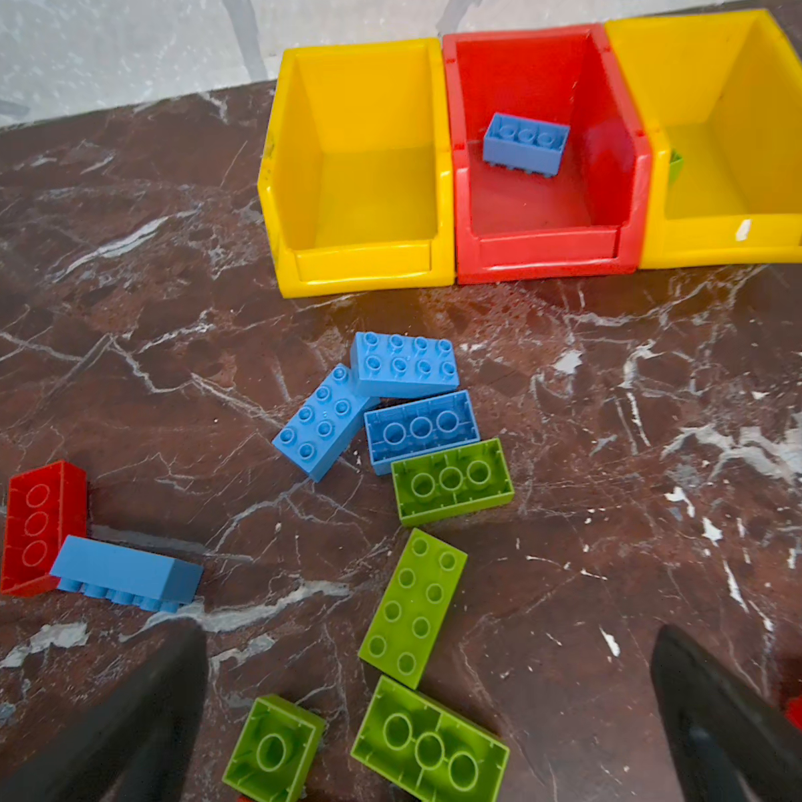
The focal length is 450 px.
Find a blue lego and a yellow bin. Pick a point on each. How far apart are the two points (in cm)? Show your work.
Blue lego: at (526, 143), depth ≈ 36.6 cm
Yellow bin: at (358, 271), depth ≈ 30.4 cm
Gap in the image plane ≈ 17.0 cm
Depth gap = 36.6 - 30.4 = 6.2 cm
Distance = √(gap in the image plane² + depth gap²) = √(17.0² + 6.2²) = 18.1 cm
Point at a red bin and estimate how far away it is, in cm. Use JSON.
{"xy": [545, 256], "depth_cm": 30.0}
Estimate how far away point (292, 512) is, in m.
0.271
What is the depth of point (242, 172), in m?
0.406
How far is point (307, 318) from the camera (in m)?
0.333
